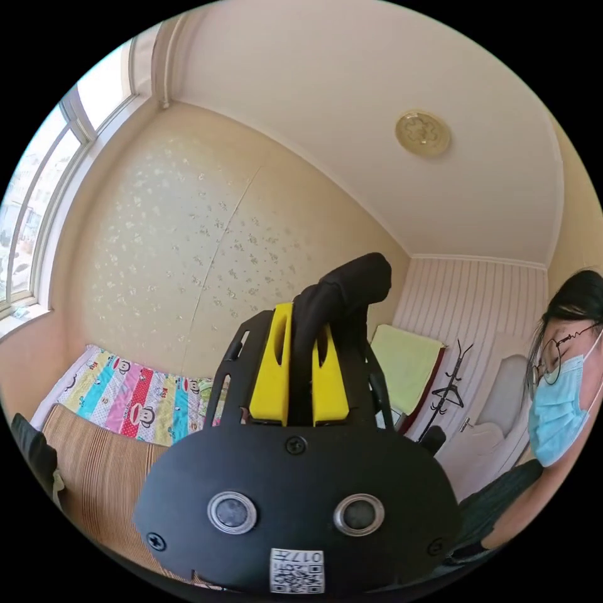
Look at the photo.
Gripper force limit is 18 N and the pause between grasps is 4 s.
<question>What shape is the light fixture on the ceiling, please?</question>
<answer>It is round.</answer>
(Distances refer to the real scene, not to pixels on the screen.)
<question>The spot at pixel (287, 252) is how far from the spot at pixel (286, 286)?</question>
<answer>0.4 m</answer>
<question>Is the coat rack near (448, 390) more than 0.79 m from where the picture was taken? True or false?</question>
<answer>true</answer>
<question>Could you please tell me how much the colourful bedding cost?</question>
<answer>Sorry, the photo can't tell me that.</answer>
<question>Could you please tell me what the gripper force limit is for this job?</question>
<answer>The gripper force limit is 18 N.</answer>
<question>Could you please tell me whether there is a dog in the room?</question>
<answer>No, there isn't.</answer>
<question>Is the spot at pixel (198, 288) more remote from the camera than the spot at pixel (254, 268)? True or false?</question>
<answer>false</answer>
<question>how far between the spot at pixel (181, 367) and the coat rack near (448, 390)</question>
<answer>3.6 m</answer>
